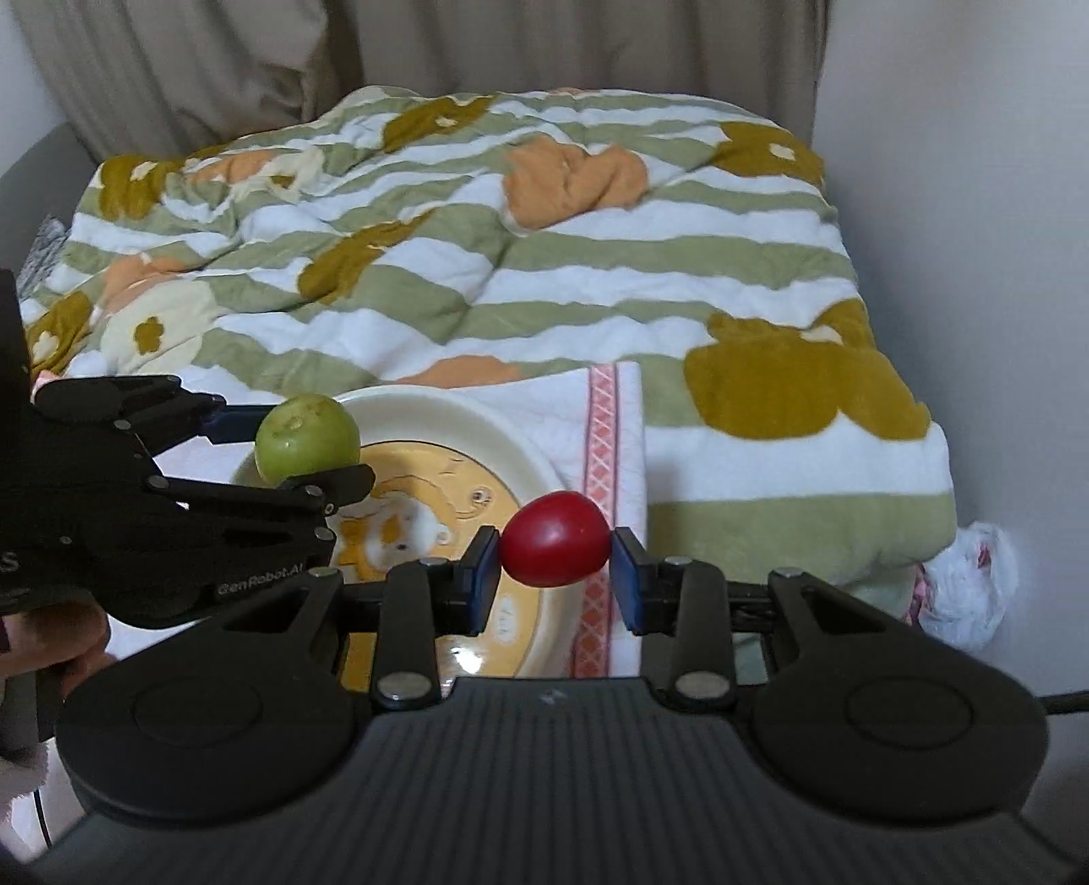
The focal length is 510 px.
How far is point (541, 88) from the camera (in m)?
1.076
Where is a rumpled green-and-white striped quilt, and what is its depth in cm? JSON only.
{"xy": [477, 273], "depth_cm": 62.8}
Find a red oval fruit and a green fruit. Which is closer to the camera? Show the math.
Red oval fruit: at (555, 538), depth ≈ 13.3 cm
Green fruit: at (307, 440), depth ≈ 20.0 cm
Compare the depths: 13.3 < 20.0
Answer: red oval fruit
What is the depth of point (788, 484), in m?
0.356
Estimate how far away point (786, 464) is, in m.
0.360
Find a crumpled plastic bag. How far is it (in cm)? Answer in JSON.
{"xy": [967, 586], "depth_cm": 41.6}
